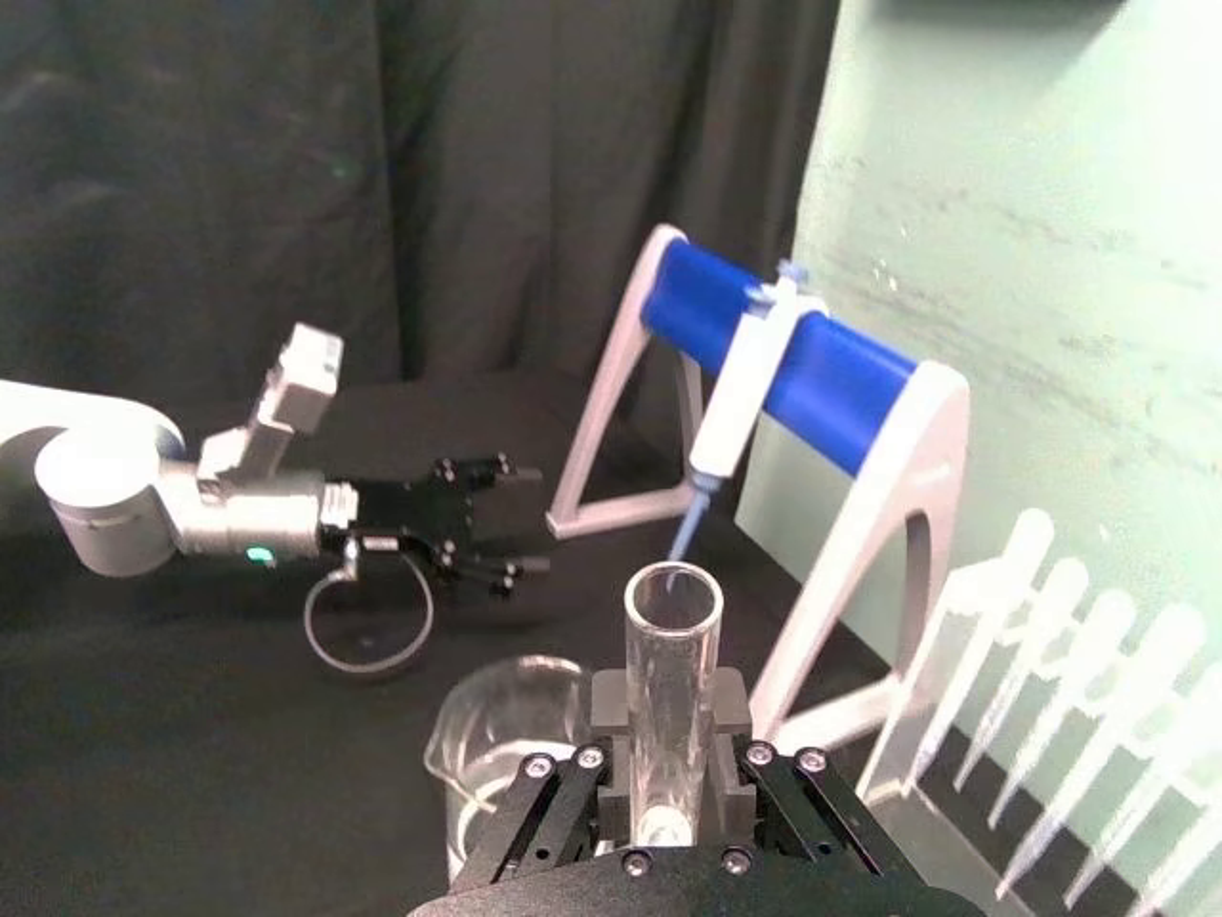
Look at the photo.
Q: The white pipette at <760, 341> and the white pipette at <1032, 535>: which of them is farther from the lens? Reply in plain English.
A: My answer is the white pipette at <760, 341>.
